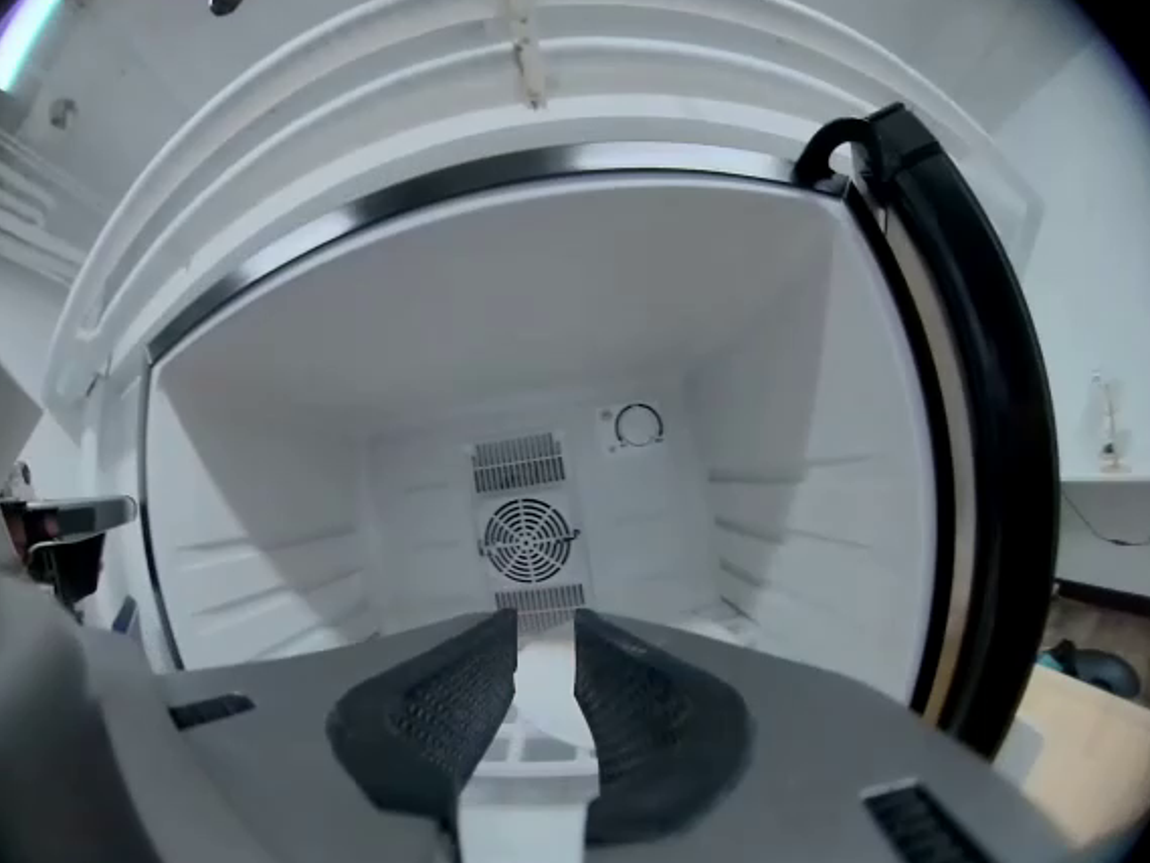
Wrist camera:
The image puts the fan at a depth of 11.1 inches.
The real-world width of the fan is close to 3.2 inches.
